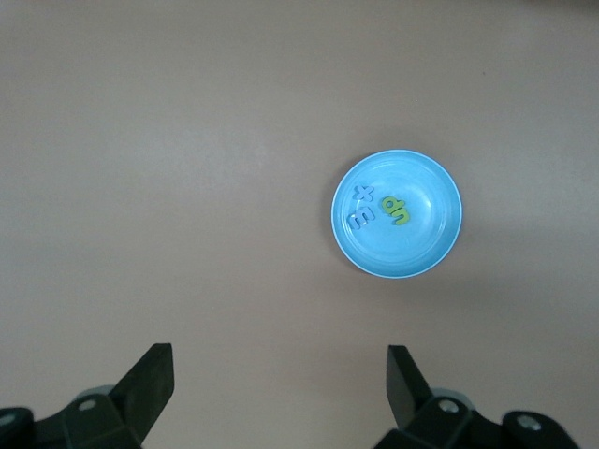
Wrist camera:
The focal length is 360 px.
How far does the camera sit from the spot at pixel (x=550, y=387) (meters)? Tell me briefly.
The spot at pixel (x=550, y=387) appears at a camera distance of 0.599m.
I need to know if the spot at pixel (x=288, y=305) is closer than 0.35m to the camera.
No
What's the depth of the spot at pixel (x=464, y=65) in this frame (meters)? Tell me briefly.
From the viewpoint of this photo, the spot at pixel (x=464, y=65) is 0.557m away.
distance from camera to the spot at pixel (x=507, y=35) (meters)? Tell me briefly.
The spot at pixel (x=507, y=35) sits 0.549m from the camera.
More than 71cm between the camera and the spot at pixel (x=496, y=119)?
No
